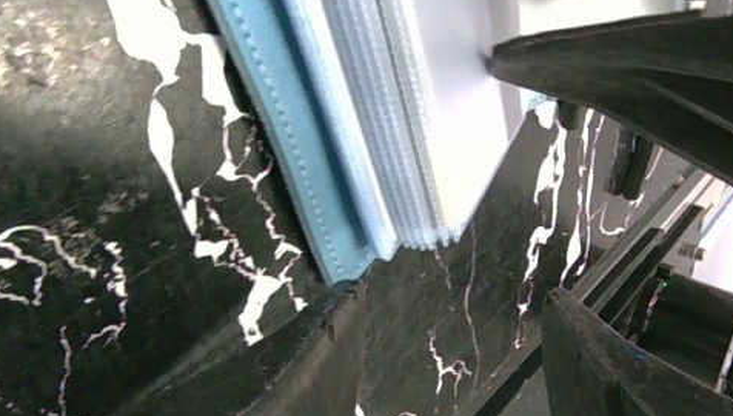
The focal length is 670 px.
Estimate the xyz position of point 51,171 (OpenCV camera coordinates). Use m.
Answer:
(-0.051, -0.006, 0.118)

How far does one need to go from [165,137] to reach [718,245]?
0.560 meters

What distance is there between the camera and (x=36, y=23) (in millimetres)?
109

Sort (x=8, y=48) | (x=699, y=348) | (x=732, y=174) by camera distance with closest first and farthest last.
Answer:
1. (x=8, y=48)
2. (x=732, y=174)
3. (x=699, y=348)

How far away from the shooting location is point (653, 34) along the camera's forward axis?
0.137m

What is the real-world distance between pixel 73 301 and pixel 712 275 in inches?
22.85

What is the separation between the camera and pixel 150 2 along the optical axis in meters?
0.121

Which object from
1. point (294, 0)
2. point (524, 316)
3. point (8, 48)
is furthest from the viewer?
point (524, 316)

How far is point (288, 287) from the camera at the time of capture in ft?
0.550

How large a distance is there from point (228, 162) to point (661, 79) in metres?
0.101

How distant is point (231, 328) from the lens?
15.8cm

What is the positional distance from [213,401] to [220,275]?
68mm

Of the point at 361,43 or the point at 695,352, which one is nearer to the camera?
the point at 361,43

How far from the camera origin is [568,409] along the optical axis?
107 mm

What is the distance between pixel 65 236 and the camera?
0.402 feet

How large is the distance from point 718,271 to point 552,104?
455 millimetres

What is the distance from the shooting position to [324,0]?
129 mm

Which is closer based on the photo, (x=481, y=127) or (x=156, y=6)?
(x=156, y=6)

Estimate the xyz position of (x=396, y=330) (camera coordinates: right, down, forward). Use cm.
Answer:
(1.0, 3.9, 21.0)

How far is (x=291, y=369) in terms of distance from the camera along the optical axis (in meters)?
0.096

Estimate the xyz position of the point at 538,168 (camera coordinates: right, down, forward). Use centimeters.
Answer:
(6.7, -1.5, 25.2)

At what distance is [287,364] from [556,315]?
0.055 meters
